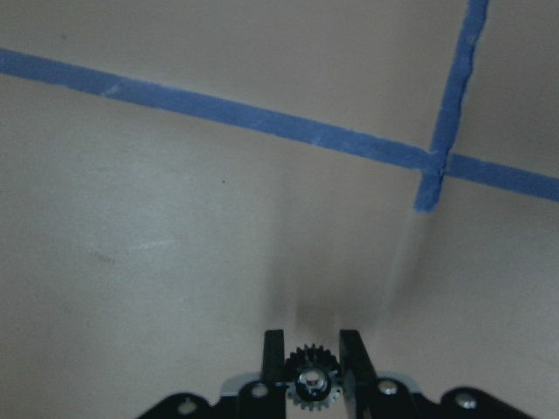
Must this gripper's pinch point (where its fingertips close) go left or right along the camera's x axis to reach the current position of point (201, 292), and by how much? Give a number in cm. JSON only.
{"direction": "left", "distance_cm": 4.8}

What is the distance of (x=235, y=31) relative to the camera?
16.7cm

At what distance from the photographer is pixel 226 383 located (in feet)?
0.571

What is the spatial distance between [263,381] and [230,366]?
0.232 ft

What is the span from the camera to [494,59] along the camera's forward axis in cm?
17.0

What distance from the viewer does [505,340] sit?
0.601 feet

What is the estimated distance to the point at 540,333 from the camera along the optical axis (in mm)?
183

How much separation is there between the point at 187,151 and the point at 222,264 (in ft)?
0.168

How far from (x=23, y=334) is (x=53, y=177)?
7.2 cm

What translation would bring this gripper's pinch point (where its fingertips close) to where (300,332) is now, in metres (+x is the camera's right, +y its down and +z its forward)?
(-0.004, -0.004, 0.021)

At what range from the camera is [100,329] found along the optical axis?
0.179m

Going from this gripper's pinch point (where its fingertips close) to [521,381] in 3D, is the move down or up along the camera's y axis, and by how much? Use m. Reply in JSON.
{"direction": "down", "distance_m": 0.021}

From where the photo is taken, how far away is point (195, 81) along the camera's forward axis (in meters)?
0.169

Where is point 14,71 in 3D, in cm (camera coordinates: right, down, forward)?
(-11.3, -5.7, 16.8)

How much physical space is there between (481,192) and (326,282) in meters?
0.078

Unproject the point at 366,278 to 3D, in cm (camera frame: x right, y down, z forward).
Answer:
(3.6, 3.2, 17.9)

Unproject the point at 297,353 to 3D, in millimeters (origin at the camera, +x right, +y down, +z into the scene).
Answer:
(5, 55, 151)

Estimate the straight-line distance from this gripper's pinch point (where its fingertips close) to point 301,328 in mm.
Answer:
22

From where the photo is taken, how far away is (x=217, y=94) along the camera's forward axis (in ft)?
0.556

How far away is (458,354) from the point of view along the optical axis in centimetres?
18.3

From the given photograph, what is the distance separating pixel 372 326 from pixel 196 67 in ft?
0.445

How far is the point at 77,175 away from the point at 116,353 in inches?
3.19
